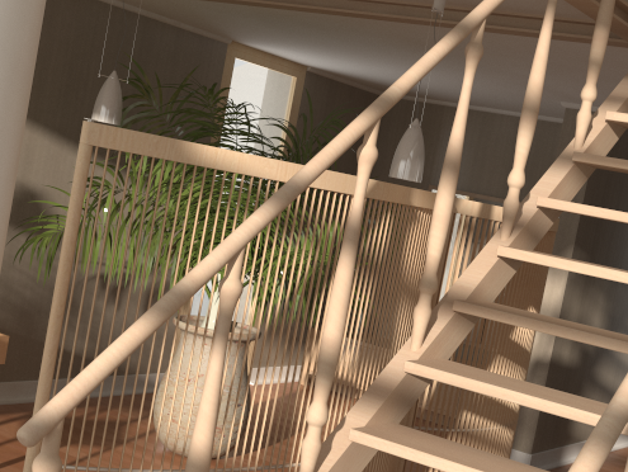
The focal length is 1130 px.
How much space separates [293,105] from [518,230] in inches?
200

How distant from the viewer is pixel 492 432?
3.96 metres

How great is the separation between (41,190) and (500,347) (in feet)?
11.7

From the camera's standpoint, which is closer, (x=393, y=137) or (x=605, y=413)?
(x=605, y=413)

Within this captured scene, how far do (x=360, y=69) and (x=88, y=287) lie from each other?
2349 mm

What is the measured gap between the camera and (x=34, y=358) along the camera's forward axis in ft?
22.3

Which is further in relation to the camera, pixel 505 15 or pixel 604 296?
pixel 604 296

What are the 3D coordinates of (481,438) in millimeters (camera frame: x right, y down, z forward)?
(588, 712, 3900)

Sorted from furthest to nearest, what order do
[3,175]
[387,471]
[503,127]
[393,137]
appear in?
[393,137], [503,127], [387,471], [3,175]

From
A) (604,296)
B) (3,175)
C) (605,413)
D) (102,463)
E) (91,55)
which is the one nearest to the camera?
(605,413)

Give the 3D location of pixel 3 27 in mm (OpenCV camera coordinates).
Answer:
(-556, -375, 2122)

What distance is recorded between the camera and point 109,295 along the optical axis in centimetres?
720

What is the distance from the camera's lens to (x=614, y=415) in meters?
1.71

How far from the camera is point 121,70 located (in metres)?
6.94

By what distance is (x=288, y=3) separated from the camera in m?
5.60

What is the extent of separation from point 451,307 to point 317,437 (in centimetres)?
66

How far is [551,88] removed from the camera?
658 cm

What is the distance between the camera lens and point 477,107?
8.73 metres

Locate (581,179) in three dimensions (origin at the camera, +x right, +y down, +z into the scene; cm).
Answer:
(90, -19, 374)

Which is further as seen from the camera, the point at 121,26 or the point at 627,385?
the point at 121,26

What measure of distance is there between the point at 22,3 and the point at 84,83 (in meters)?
4.69

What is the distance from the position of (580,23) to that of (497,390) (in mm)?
2356

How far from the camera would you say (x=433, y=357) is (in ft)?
10.2
